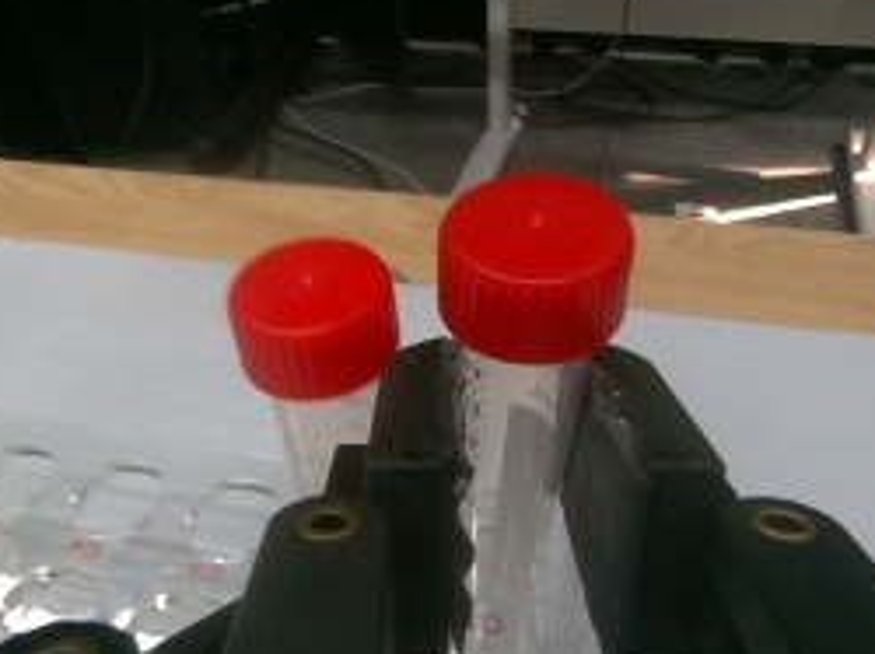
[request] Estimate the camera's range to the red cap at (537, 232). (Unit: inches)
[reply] 2.7in
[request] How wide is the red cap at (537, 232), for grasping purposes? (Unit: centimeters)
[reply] 1.7cm
